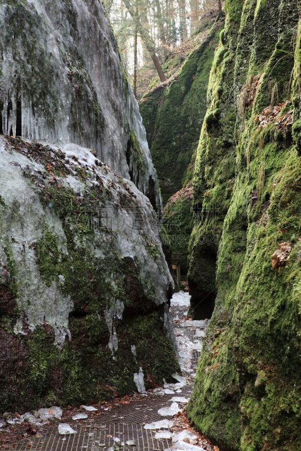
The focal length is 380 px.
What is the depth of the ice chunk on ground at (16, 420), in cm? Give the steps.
Opposite edges: (6, 422), (23, 419)
Physical size ≈ 22.2 cm
Size in pixels = sqrt((23 - 6)^2 + (422 - 419)^2) = 17 px
Depth = focal length * physical size / size in pixels = 380 * 22.2 / 17 = 496.2 cm
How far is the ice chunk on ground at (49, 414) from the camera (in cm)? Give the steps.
Opposite edges: (36, 414), (62, 412)
Physical size ≈ 35.9 cm
Size in pixels = sqrt((62 - 36)^2 + (414 - 412)^2) = 26 px
Depth = focal length * physical size / size in pixels = 380 * 35.9 / 26 = 524.7 cm
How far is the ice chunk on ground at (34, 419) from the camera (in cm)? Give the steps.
Opposite edges: (20, 417), (45, 423)
Physical size ≈ 33.7 cm
Size in pixels = sqrt((45 - 20)^2 + (423 - 417)^2) = 26 px
Depth = focal length * physical size / size in pixels = 380 * 33.7 / 26 = 492.5 cm
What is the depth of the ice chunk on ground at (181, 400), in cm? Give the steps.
Opposite edges: (171, 399), (188, 400)
Physical size ≈ 27.9 cm
Size in pixels = sqrt((188 - 171)^2 + (400 - 399)^2) = 17 px
Depth = focal length * physical size / size in pixels = 380 * 27.9 / 17 = 623.6 cm
